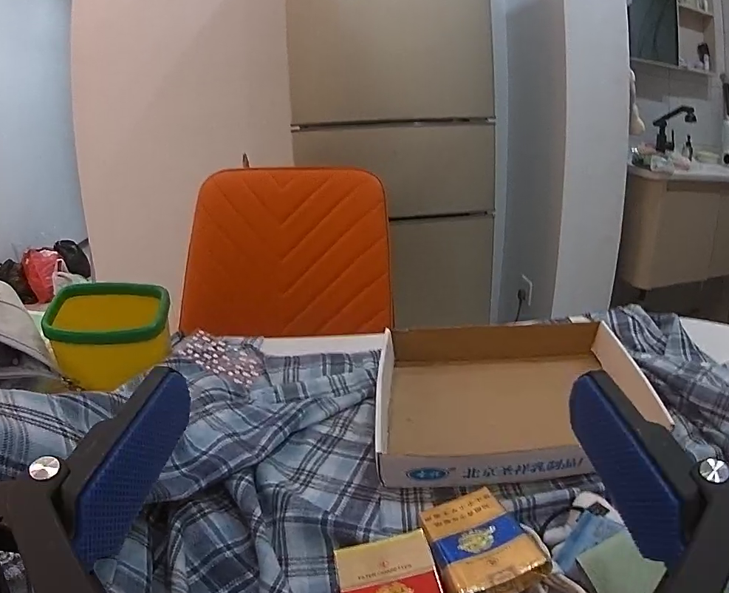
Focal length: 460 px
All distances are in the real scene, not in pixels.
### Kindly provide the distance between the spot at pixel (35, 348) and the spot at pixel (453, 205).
38.8 inches.

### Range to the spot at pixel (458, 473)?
12.3 inches.

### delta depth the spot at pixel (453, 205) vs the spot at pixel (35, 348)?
30.0 inches.

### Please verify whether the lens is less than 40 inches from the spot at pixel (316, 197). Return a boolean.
True

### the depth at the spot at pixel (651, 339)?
18.6 inches.

